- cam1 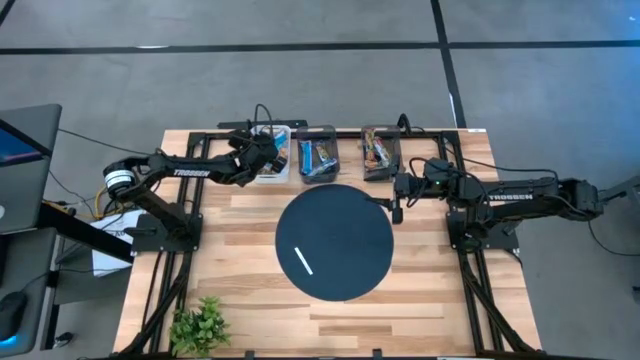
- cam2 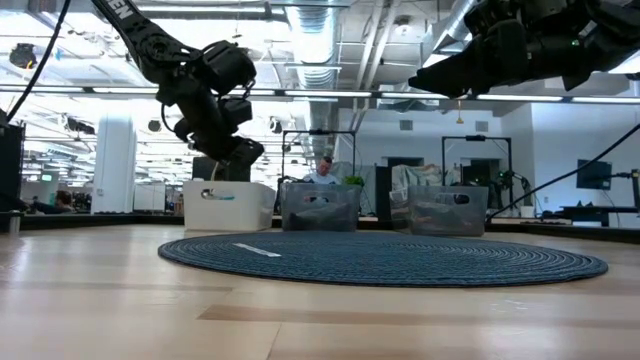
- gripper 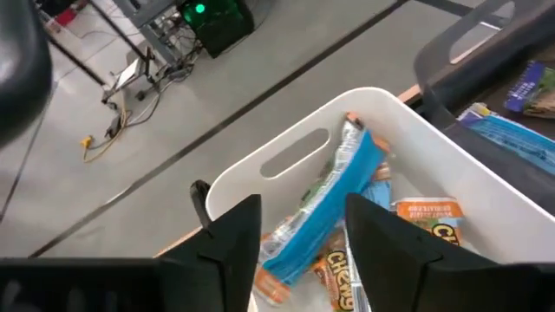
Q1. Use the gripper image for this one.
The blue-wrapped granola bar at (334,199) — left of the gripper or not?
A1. nope

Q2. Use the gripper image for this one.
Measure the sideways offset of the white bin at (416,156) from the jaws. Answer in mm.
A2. right by 77 millimetres

